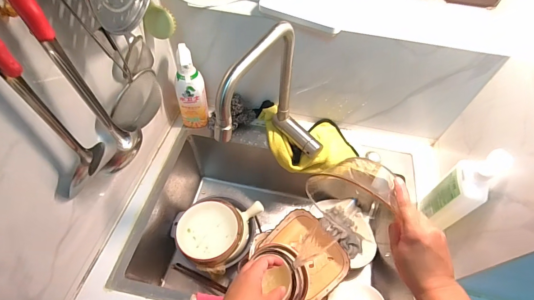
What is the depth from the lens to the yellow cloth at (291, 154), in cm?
75.1
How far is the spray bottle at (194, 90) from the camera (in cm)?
68.7
